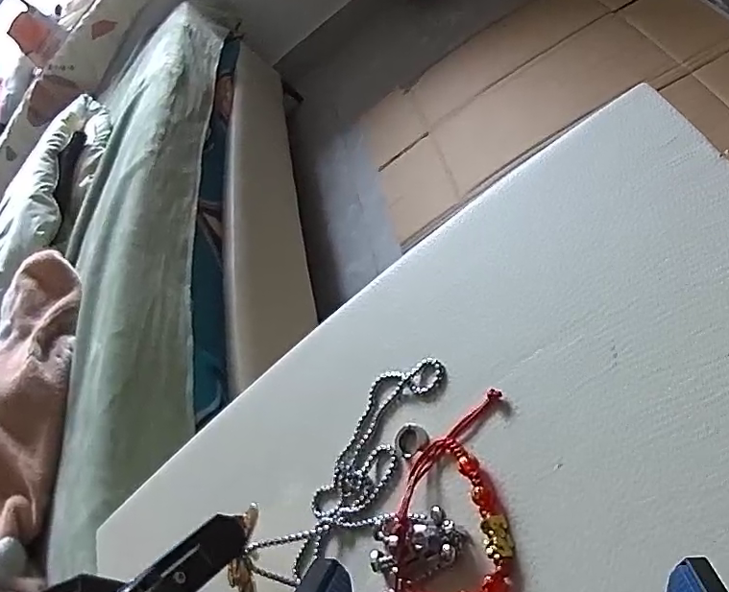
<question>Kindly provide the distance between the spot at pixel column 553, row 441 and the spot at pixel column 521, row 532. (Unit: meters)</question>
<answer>About 0.031 meters.</answer>
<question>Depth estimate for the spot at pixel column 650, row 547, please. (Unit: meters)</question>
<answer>About 0.137 meters.</answer>
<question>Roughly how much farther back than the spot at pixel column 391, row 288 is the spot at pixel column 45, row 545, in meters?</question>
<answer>About 0.187 meters.</answer>
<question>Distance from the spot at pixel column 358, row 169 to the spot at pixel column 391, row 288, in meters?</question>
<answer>About 0.976 meters.</answer>
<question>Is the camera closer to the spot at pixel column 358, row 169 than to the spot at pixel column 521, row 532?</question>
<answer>No.</answer>
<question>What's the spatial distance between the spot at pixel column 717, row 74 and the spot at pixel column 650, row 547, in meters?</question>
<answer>About 0.826 meters.</answer>
